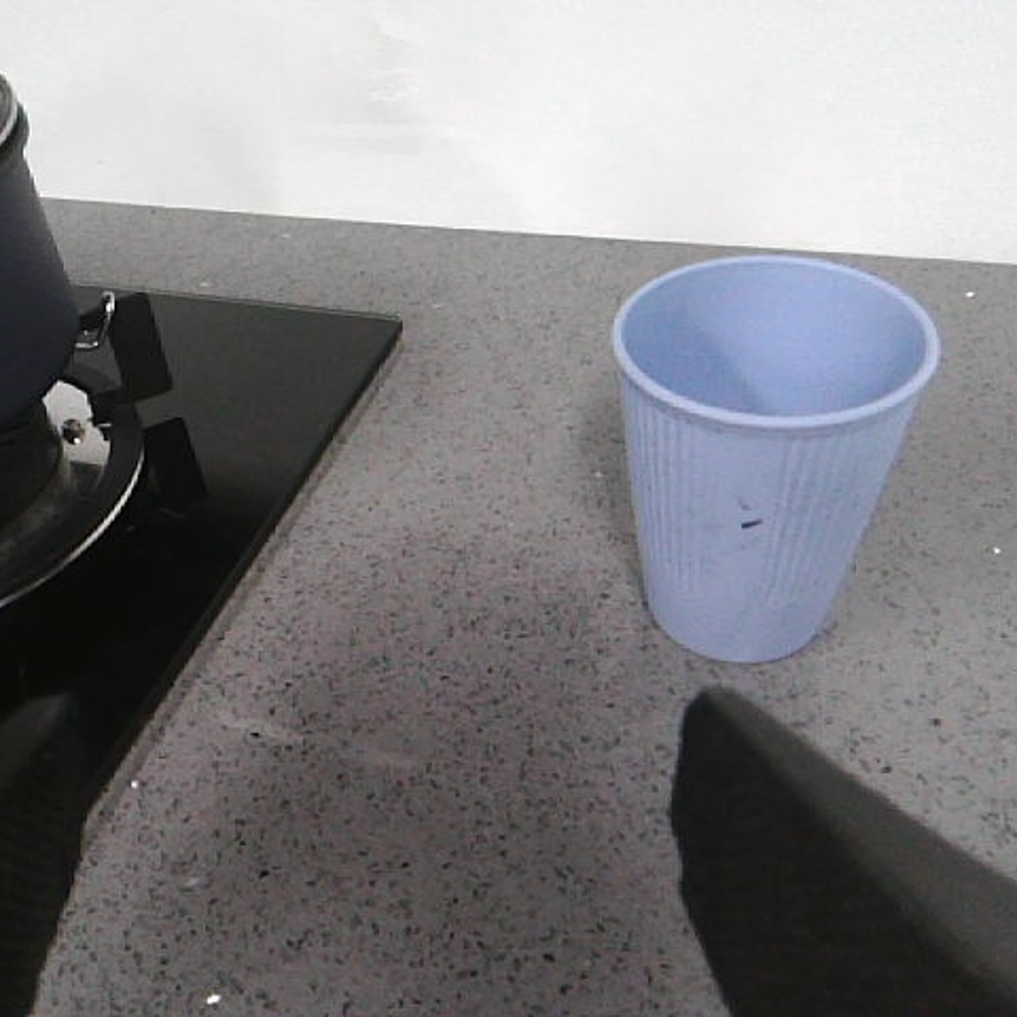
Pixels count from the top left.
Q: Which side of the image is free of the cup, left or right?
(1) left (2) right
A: 1
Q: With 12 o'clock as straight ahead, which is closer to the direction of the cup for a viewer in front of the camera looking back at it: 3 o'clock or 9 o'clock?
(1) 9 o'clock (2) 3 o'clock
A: 1
